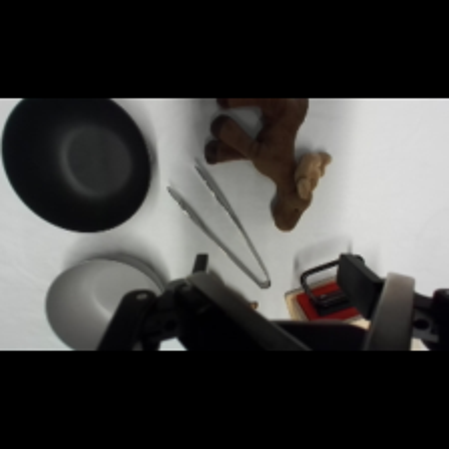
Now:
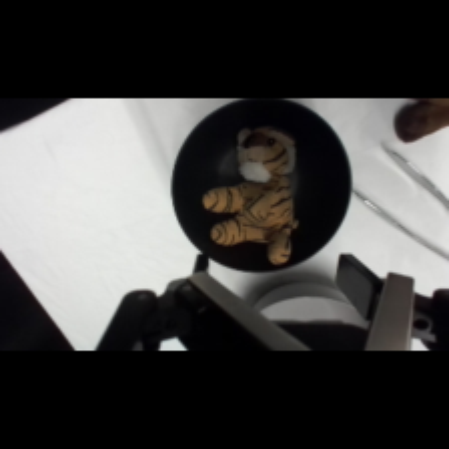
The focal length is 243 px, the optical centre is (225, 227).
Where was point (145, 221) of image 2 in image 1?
out of view
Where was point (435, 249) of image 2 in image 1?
[226, 250]
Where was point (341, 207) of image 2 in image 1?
[143, 191]
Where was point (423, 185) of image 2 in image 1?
[220, 199]
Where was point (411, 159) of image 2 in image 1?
[214, 177]
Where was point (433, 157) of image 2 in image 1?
[227, 181]
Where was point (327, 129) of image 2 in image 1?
[136, 129]
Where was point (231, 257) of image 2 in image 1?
[49, 213]
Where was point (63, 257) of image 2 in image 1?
out of view
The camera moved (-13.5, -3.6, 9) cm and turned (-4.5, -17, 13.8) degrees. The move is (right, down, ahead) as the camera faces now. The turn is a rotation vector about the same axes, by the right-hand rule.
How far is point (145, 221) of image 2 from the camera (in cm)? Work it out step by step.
In image 1: out of view, so can't triangulate
Depth by eye: about 33.8 cm
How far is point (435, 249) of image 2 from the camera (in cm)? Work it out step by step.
In image 1: (226, 250)
Lens distortion: small
Without the rotation = (226, 250) rotated by (4.5, 17, -13.8) degrees = (303, 222)
Parallax in x = 303 - 435 = -132 px
Pixels from centre = 303 - 225 = 78 px
Depth = (focal length * move right - pixels from centre * move ahead) / parallax = (243 * (-13.5) - 78 * 9) / (-132) = (-3280.5 - 702) / (-132) = -3982.5 / (-132) = 30.2 cm
